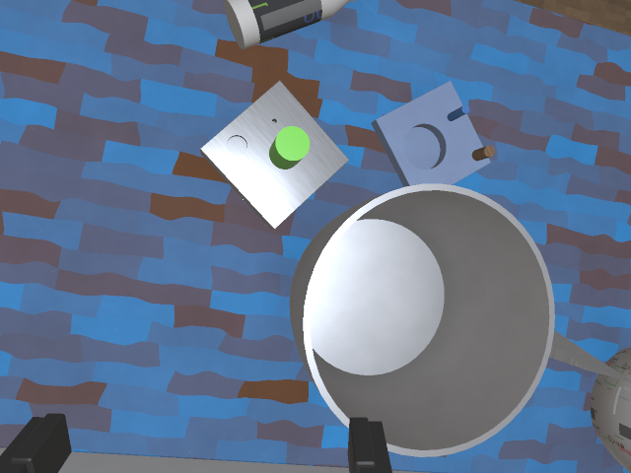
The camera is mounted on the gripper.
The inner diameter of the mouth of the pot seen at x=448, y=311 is 179 mm.
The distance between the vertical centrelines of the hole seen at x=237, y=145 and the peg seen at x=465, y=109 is 213 mm.
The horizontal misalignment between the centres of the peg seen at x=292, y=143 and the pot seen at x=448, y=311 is 160 mm.
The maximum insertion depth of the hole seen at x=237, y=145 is 4 mm.
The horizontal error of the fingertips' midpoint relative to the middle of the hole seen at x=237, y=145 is 147 mm.
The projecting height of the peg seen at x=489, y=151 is 22 mm.
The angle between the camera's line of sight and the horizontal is 78 degrees.
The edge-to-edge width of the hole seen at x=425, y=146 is 45 mm.
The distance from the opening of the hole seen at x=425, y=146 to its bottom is 13 mm.
